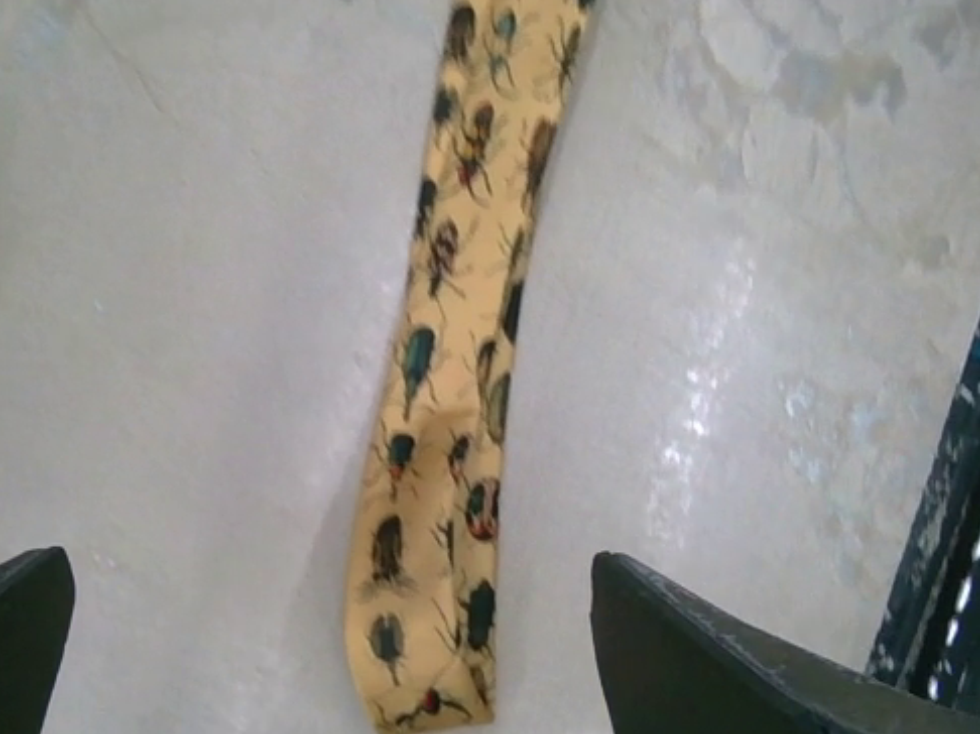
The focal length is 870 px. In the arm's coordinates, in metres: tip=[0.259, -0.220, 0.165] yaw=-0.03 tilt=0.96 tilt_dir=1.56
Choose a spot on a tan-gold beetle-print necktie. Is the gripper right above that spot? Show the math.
Tan-gold beetle-print necktie: pixel (420, 565)
Going straight down, the gripper lands at: (355, 555)
Gap right in the image: about 0.019 m
Gap up in the image: about -0.002 m
Image right, in the arm's axes = (cos(yaw), sin(yaw)) = (cos(-0.03), sin(-0.03)) = (1.000, -0.030)
Image up, in the arm's axes = (-sin(yaw), cos(yaw)) = (0.030, 1.000)
Move = gap right * image right + gap up * image up = 0.019 * (1.000, -0.030) + (-0.002) * (0.030, 1.000) = (0.019, -0.003) m
New position = tip + move = (0.259, -0.220) + (0.019, -0.003) = (0.278, -0.223) m
Length of the move = sqrt(0.019^2 + (-0.003)^2) = 0.019 m
Lined up (within 0.02 m)? 0.019 < 0.02, so yes
